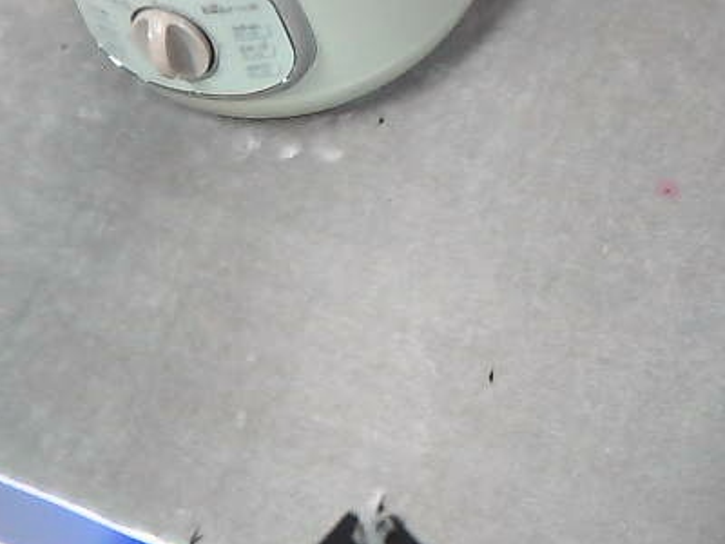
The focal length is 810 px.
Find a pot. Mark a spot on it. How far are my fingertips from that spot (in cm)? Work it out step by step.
Where the fingertips would meet: pixel (376, 530), depth ≈ 13.4 cm
Pot: pixel (381, 13), depth ≈ 39.2 cm
Ahead = object depth − fingertip depth = 39.2 − 13.4 = 25.8 cm
Right of the fingertips ≈ 0.2 cm
Down from the fingertips ≈ -19.7 cm
Straight-line distance = √(ahead² + right² + down²) = √(25.8² + 0.2² + (-19.7)²) = 32.5 cm
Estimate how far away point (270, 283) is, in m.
0.427
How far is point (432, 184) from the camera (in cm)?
43.3
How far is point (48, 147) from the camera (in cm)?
47.7
